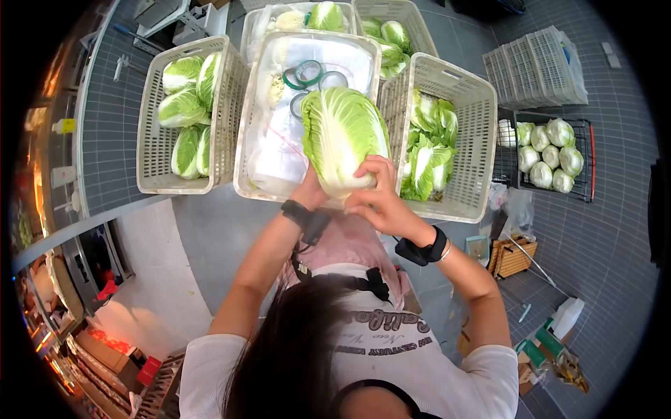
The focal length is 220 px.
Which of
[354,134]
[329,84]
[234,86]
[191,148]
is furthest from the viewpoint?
[191,148]

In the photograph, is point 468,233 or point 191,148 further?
point 468,233

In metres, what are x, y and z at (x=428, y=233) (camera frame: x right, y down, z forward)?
(0.146, 0.033, 0.321)

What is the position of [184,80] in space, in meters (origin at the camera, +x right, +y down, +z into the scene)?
(-0.626, -0.549, 0.586)

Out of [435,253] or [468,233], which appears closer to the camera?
[435,253]

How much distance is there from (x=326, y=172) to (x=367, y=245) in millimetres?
271

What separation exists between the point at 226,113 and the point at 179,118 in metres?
0.239

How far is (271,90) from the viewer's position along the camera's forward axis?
23.68 inches

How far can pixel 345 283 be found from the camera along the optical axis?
39.4 cm

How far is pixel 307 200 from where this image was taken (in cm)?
42.6

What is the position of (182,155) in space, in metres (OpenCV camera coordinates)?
(-0.709, -0.268, 0.781)

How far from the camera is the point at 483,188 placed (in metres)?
0.745

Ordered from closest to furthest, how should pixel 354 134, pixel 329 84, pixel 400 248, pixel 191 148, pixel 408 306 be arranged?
pixel 354 134 → pixel 400 248 → pixel 329 84 → pixel 191 148 → pixel 408 306

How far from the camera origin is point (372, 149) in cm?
31.1

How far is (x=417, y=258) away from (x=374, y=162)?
201 millimetres

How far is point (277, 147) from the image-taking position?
0.666 metres

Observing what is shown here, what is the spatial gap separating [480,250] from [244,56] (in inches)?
89.95

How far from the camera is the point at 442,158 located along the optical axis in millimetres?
932

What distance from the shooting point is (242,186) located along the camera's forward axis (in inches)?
26.06

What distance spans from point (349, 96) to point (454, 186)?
864 millimetres

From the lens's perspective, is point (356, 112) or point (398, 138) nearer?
point (356, 112)

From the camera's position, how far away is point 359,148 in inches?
12.13

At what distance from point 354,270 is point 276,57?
2.356 ft
